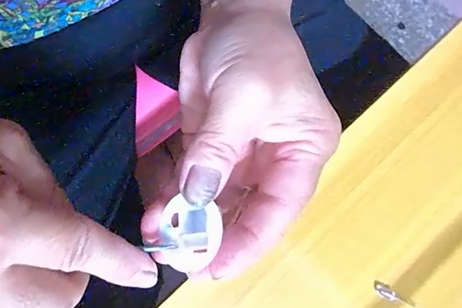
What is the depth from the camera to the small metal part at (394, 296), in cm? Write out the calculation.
Edge pixels: (375, 280), (411, 306)
True span across the view ≈ 2.6 cm
Span in the image = √((411 − 375)² + (306 − 280)²) = 44 px
Focal length ≈ 380 px
Distance = focal length × true span / span in the image = 380 × 2.6 / 44 = 22.5 cm
